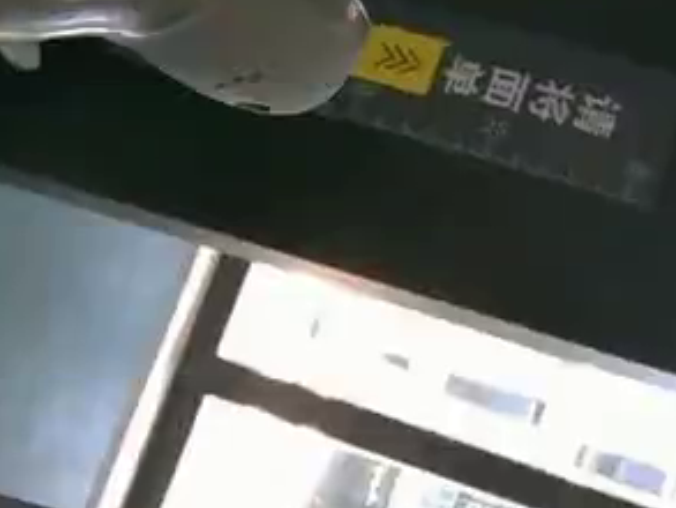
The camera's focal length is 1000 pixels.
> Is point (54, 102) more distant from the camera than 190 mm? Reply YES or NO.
YES
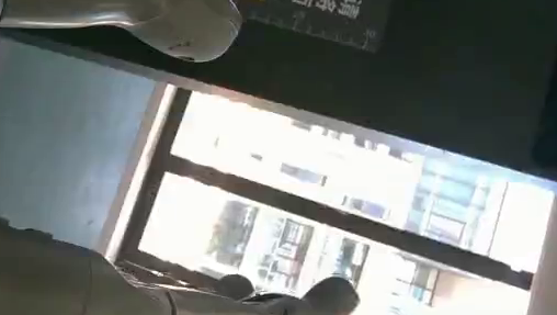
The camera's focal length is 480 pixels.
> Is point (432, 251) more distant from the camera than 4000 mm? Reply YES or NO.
NO
